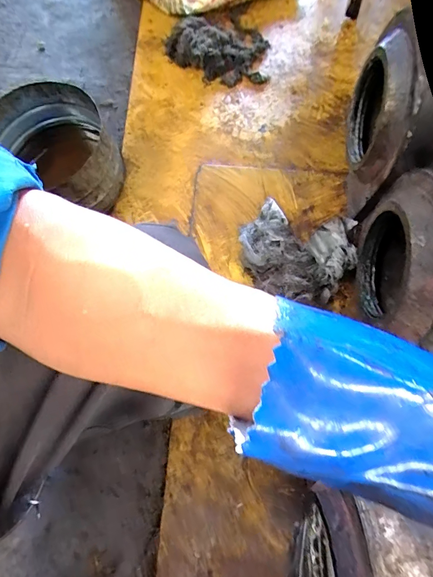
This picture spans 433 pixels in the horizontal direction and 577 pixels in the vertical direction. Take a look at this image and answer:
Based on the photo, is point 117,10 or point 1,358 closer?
point 1,358

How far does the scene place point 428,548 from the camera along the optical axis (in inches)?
14.26

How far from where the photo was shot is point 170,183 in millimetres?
823

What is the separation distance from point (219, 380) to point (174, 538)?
1.966 ft

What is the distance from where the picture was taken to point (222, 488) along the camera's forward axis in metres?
0.65

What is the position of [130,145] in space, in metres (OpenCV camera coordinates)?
(-0.199, -0.331, 0.819)

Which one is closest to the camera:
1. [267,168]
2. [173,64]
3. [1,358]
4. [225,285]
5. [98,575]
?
[225,285]

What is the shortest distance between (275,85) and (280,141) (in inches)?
6.95

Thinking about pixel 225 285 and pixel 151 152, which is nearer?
pixel 225 285

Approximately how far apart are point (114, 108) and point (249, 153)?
0.37m

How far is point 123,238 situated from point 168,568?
652 millimetres

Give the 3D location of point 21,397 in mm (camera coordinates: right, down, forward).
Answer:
(-158, 89, 287)

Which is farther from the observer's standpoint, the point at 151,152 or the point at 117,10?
the point at 117,10

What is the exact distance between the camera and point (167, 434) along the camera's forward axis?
2.185 ft

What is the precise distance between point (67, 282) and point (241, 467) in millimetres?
579

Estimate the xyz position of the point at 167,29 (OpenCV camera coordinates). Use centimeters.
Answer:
(-14.2, -74.6, 101.9)

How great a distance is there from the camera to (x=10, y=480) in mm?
330

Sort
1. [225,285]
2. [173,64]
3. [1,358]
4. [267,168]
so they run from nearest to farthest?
[225,285]
[1,358]
[267,168]
[173,64]

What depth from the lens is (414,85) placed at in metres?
0.51

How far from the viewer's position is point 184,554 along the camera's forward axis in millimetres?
614

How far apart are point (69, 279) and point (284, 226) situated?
0.58 metres

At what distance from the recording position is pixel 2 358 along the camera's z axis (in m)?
0.26

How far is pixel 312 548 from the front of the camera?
0.55 metres
